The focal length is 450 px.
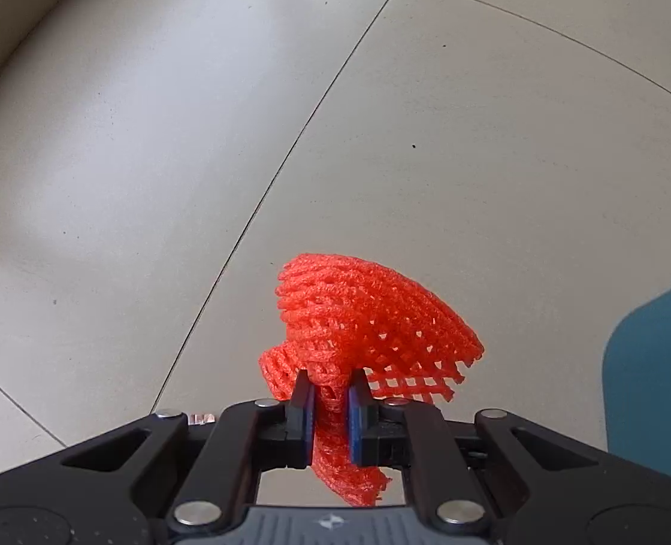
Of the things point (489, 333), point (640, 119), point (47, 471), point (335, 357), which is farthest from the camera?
point (640, 119)

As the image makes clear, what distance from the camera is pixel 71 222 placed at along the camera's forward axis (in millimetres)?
318

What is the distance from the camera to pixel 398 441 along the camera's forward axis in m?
0.093

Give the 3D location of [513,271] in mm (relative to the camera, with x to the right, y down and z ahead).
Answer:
(125, -1, 297)

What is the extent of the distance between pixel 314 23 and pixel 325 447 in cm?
37.9

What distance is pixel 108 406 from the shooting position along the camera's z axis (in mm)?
274

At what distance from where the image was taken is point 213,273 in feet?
0.991

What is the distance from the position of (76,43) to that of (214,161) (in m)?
0.262

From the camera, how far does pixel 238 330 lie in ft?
0.953

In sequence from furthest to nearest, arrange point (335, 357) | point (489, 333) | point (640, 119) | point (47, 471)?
1. point (640, 119)
2. point (489, 333)
3. point (335, 357)
4. point (47, 471)

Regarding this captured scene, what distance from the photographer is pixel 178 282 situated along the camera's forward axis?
301mm

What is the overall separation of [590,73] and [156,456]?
45.9 cm

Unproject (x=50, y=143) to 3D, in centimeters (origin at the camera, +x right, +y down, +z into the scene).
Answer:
(-26.7, -12.1, 34.3)

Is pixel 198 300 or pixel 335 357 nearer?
pixel 335 357

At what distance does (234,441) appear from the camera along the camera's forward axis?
8.1 cm

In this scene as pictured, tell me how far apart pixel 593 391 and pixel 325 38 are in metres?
0.367

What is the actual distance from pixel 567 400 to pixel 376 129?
0.804ft

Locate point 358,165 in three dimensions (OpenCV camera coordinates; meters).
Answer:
(0.017, -0.079, 0.325)

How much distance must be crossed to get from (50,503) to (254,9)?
0.447 metres

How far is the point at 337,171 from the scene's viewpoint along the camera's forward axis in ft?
1.062

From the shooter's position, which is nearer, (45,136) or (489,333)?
(489,333)

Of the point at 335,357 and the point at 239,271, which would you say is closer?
the point at 335,357

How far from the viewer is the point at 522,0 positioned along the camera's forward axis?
0.386m
